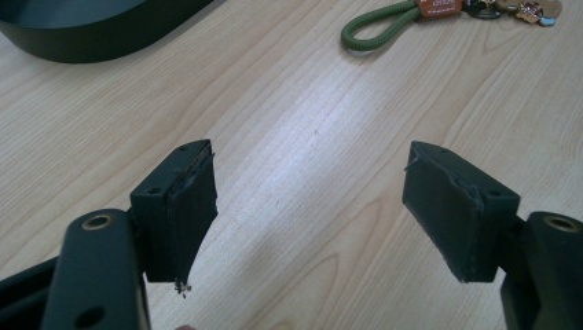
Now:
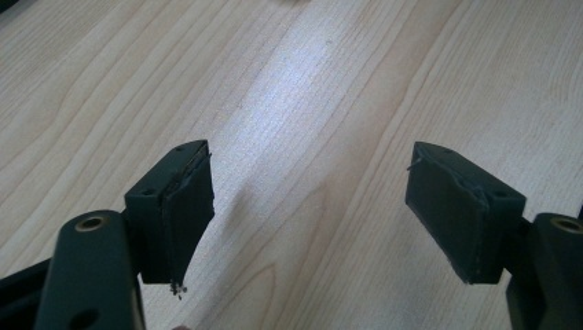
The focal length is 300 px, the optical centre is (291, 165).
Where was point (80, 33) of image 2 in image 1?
[199, 67]
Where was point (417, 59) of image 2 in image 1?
[454, 114]
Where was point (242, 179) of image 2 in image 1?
[315, 187]
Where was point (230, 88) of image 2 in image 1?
[309, 119]
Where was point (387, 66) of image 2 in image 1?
[430, 116]
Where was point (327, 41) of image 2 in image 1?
[385, 93]
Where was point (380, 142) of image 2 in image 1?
hidden
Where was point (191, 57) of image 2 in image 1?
[281, 93]
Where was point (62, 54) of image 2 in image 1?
[185, 80]
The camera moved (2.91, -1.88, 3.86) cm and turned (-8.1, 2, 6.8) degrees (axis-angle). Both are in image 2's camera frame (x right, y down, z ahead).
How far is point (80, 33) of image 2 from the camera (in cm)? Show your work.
Same point in image 1: (199, 67)
Lens distortion: small
With the camera's turn undone = (199, 67) rotated by (8.1, -2, -6.8) degrees = (167, 29)
Disparity in x = 167 - 80 = 87 px
Pixels from centre = 167 - 291 = -124 px
Depth = (focal length · move right - pixels from centre · move ahead) / disparity = (300 · 2.91 - (-124) · 3.86) / 87 = (873 - (-478.64)) / 87 = 1351.64 / 87 = 15.5 cm
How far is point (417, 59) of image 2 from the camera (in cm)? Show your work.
Same point in image 1: (454, 114)
Lens distortion: small
With the camera's turn undone = (454, 114) rotated by (8.1, -2, -6.8) degrees = (437, 51)
Disparity in x = 437 - 417 = 20 px
Pixels from centre = 437 - 291 = 146 px
Depth = (focal length · move right - pixels from centre · move ahead) / disparity = (300 · 2.91 - 146 · 3.86) / 20 = (873 - 563.56) / 20 = 309.44 / 20 = 15.5 cm
